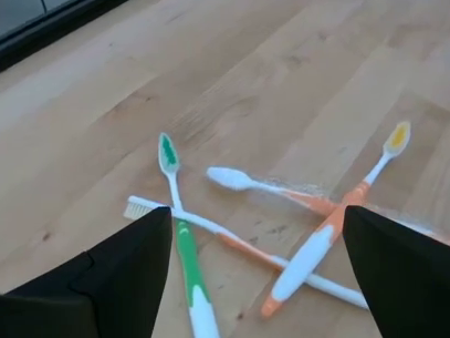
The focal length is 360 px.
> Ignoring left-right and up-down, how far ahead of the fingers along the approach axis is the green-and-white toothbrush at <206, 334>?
approx. 61 mm
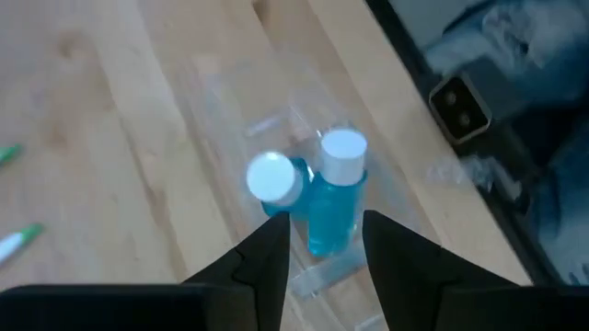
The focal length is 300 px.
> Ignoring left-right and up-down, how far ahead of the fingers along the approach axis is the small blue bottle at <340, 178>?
approx. 36 mm
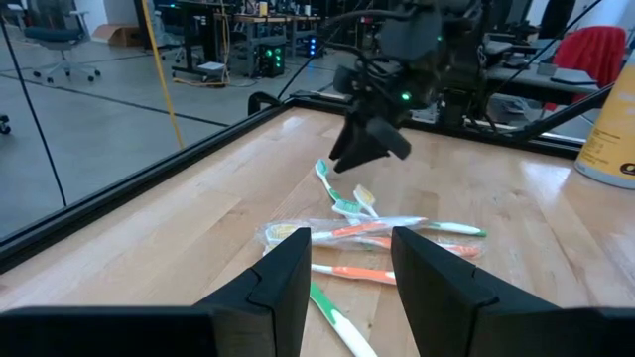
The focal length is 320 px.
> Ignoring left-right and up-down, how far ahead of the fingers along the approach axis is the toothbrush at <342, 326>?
approx. 97 mm
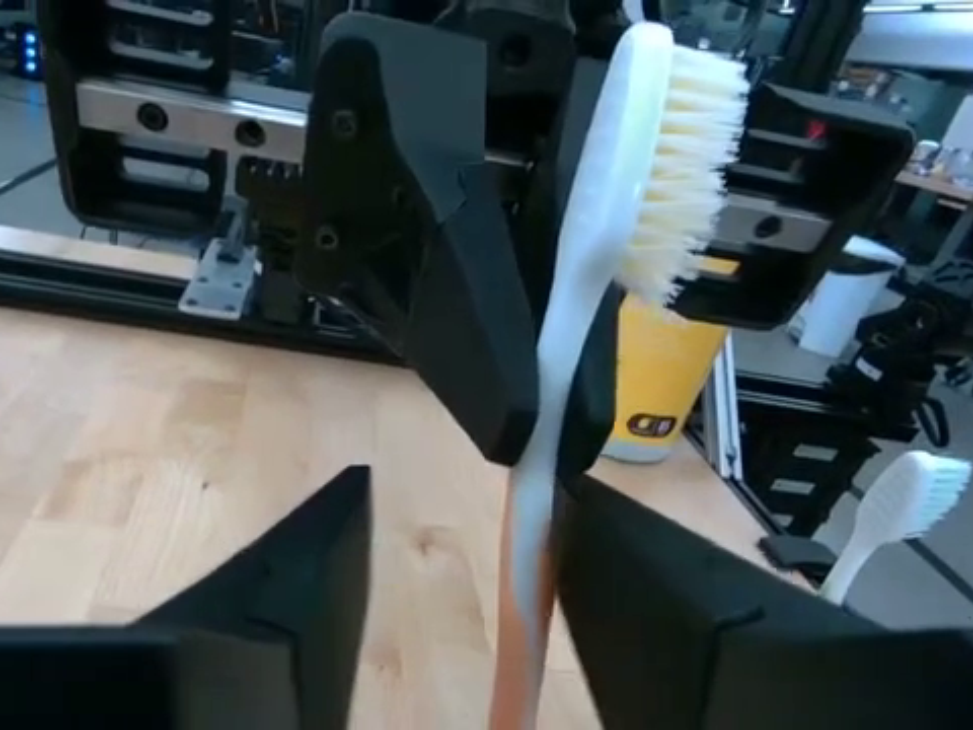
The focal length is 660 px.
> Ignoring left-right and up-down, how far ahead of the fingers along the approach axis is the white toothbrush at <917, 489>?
approx. 56 mm
